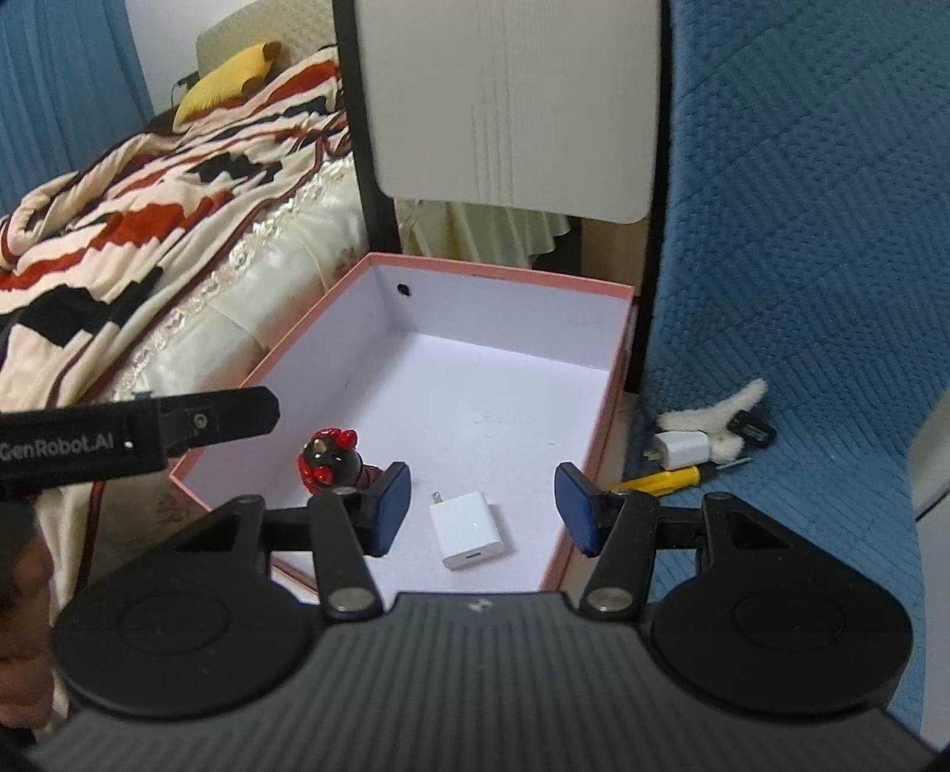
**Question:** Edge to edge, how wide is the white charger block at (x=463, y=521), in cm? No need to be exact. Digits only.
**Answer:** 5

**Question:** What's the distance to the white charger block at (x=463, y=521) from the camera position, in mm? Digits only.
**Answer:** 353

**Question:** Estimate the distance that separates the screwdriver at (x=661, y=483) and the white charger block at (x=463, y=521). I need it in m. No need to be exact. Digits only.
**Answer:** 0.18

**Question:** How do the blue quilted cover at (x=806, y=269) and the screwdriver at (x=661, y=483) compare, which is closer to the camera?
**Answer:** blue quilted cover

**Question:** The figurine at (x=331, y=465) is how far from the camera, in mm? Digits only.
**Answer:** 350

